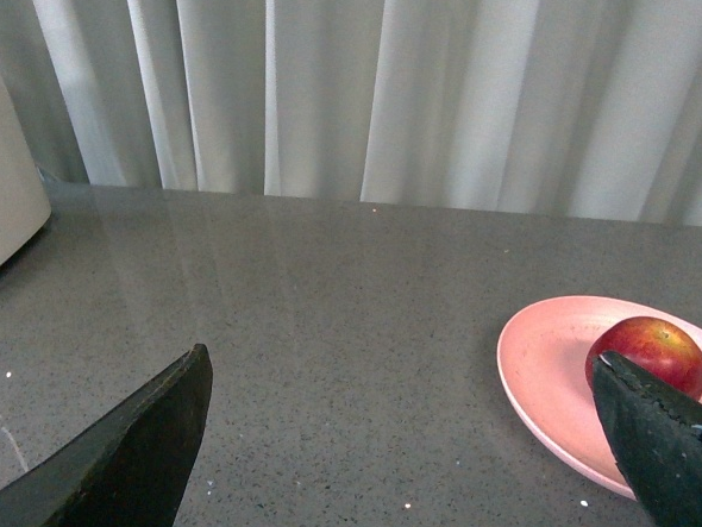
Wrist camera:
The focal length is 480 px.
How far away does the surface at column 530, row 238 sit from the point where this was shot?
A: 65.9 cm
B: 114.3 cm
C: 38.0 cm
A
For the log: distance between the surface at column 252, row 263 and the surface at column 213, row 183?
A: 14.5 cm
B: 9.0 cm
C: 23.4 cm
C
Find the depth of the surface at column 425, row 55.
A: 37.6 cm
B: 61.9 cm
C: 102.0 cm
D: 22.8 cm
B
